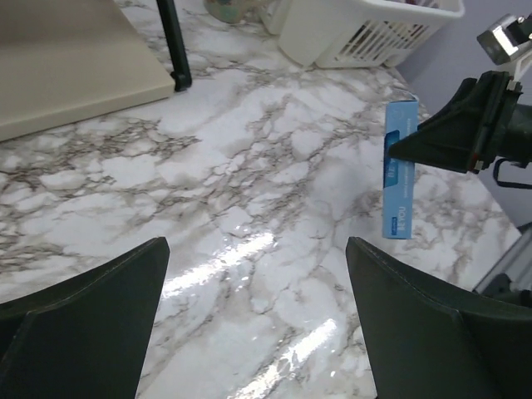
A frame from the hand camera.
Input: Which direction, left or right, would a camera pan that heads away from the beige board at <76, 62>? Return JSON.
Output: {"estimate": "right"}
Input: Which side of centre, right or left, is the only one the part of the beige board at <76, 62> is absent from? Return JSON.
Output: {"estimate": "right"}
